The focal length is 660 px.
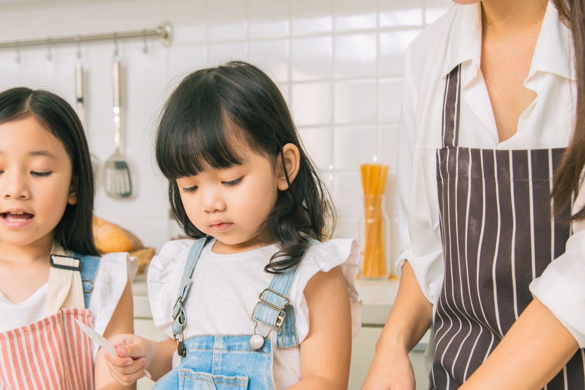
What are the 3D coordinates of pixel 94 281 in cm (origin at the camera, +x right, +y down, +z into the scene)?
(-34, 15, 112)

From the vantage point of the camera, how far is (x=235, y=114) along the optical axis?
3.21ft

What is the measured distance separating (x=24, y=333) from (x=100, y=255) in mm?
227

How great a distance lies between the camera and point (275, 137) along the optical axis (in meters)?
1.02

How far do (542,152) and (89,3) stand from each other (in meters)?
1.83

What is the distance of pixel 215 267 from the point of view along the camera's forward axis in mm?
1072

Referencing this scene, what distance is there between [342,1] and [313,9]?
0.29ft

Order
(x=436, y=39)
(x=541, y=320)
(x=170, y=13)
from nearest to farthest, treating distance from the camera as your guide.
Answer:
1. (x=541, y=320)
2. (x=436, y=39)
3. (x=170, y=13)

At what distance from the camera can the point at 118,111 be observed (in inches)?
84.8

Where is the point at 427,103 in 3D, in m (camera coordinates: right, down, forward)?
(0.18, -0.12, 0.90)

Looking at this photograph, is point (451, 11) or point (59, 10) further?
point (59, 10)

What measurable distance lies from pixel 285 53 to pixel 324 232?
104cm

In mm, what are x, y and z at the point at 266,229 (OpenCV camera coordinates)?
(-41, 56, 1067)

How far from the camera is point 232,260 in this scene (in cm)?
107

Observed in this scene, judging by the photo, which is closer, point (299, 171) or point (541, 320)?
point (541, 320)

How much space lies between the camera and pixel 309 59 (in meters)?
2.04

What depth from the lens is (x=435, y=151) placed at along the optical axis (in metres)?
0.89

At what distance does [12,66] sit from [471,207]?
192 centimetres

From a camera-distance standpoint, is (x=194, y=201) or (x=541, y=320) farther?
(x=194, y=201)

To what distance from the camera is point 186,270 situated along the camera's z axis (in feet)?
3.60

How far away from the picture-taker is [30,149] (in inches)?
42.1

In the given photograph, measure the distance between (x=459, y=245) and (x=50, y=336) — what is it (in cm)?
64

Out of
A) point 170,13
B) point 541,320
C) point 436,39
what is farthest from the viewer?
point 170,13
